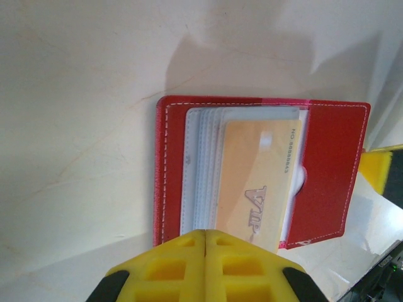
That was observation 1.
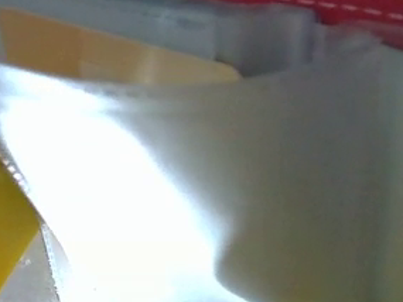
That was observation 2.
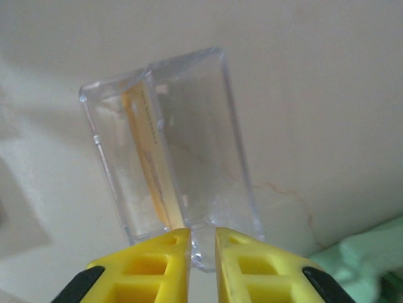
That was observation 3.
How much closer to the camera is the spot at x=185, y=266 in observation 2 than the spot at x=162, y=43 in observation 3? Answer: 2in
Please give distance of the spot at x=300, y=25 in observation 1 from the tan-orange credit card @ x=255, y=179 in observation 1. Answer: about 3in
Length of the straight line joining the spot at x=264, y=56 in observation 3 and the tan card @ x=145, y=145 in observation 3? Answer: about 4in
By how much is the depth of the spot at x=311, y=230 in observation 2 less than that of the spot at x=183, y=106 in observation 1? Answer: 1in
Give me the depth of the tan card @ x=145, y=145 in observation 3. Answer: about 6in
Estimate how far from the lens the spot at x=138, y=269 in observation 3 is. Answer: about 3in
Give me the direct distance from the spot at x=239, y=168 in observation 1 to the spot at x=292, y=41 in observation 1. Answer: about 3in
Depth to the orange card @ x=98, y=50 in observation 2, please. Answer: about 4in
